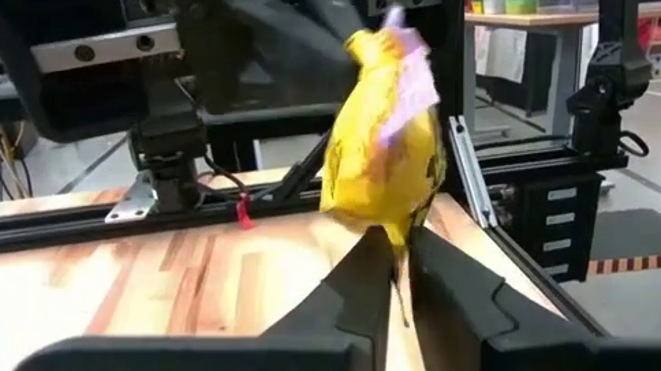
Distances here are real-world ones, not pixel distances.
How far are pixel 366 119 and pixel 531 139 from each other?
69.6cm

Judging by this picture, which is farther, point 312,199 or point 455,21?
point 312,199

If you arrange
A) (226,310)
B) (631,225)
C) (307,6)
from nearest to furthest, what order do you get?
(307,6)
(226,310)
(631,225)

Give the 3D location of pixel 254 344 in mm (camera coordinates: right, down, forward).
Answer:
(-6, 13, 37)

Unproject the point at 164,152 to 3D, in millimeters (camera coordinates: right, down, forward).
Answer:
(-198, -41, 541)

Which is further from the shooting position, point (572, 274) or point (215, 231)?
point (572, 274)

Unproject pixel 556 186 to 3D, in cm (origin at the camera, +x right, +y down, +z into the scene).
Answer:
(32.4, 0.1, 61.2)

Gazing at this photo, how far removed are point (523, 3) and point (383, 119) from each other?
2.366 meters

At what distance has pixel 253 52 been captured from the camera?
16.3 cm

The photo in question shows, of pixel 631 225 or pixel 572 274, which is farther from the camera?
pixel 631 225

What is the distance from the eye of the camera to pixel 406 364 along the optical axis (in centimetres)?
33.2

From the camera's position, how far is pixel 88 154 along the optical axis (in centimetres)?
368.1

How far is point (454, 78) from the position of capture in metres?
0.547

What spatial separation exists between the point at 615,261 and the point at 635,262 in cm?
7.8

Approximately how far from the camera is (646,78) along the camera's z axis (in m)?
0.568

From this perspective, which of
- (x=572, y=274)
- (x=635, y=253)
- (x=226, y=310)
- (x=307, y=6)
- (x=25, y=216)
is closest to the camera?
(x=307, y=6)

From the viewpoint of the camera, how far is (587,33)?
2.359 metres

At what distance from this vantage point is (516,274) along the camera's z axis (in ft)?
1.375

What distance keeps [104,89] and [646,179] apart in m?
3.072

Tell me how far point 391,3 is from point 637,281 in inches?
77.11

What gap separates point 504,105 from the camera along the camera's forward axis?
3807mm

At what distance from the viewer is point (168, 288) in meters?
0.456

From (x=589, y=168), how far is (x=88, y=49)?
654 millimetres
